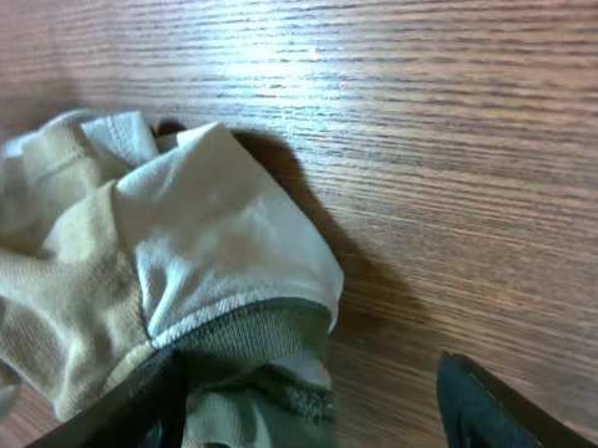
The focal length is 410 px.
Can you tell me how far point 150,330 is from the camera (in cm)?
10.0

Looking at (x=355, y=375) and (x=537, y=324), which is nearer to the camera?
(x=537, y=324)

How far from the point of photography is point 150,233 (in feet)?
0.37

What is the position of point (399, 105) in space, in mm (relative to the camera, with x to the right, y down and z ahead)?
(30, -36, 119)

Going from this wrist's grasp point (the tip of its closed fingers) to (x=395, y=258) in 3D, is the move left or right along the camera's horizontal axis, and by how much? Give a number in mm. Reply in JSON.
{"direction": "right", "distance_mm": 26}

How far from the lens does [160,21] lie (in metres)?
0.16

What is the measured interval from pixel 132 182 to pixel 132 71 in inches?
3.06

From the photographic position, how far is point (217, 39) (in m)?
0.15

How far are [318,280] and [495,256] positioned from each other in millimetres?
51

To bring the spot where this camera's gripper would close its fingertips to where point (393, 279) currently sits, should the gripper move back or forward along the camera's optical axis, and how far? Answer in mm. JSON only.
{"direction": "forward", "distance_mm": 34}

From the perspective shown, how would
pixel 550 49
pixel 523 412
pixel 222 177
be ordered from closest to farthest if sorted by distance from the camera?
pixel 523 412 → pixel 550 49 → pixel 222 177

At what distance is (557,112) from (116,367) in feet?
0.42

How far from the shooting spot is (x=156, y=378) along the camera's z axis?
0.258 feet

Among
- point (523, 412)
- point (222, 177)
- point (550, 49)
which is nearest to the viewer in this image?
point (523, 412)

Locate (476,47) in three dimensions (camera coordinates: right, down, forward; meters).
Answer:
(0.048, -0.048, 0.106)

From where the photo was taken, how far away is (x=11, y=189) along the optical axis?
0.14m

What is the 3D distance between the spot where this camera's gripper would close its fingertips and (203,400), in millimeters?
32

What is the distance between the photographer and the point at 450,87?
0.365 ft

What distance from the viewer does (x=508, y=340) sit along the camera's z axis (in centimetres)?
11.3

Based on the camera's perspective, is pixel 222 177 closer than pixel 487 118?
No

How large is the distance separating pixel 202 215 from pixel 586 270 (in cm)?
10.6

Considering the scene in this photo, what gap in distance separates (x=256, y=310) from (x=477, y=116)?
0.261 feet

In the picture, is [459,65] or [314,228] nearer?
[459,65]

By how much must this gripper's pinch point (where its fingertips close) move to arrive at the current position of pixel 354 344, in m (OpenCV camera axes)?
(0.014, 0.007, 0.045)

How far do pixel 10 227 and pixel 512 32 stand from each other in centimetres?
16.0

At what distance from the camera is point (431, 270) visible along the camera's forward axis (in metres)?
0.12

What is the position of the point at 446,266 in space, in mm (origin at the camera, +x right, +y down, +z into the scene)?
(45, 13, 119)
